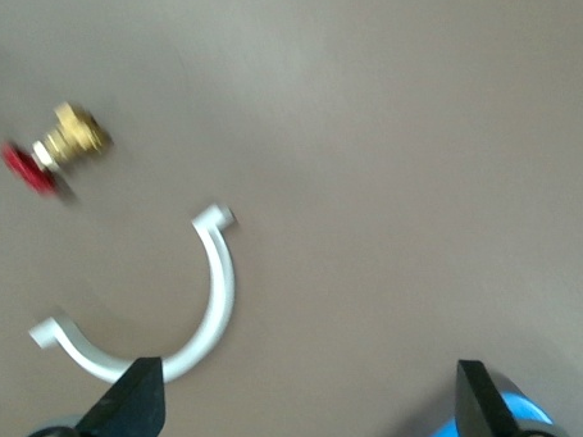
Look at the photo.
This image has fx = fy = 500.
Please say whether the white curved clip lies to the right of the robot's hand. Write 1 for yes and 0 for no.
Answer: 0
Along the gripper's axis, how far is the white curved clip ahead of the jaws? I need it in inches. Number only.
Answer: 9.7
